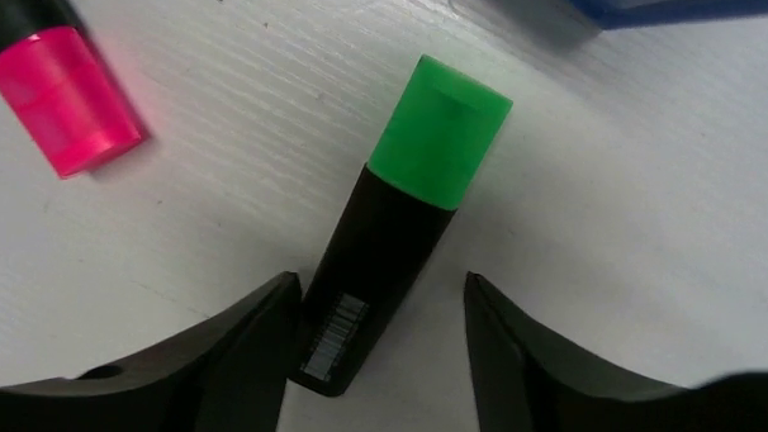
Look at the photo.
Do you know how far the fingertips are from the green-capped marker?
0.030 metres.
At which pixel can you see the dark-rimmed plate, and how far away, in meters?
This image doesn't seem to have a dark-rimmed plate in it.
